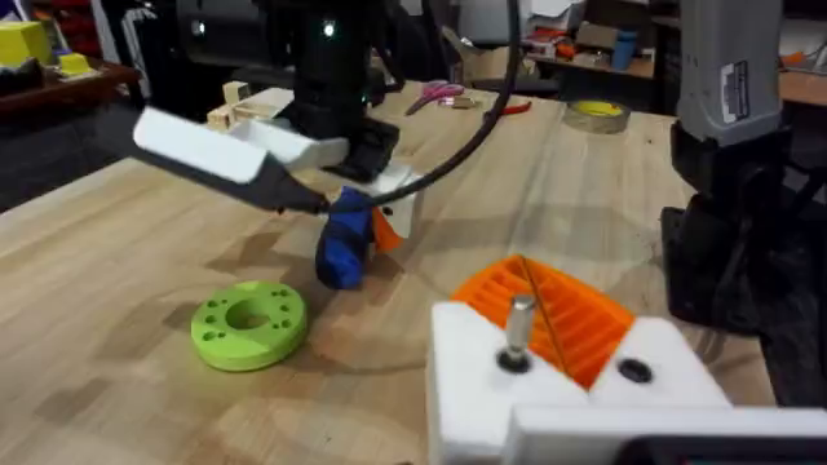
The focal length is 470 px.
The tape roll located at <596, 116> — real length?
About 0.104 metres.
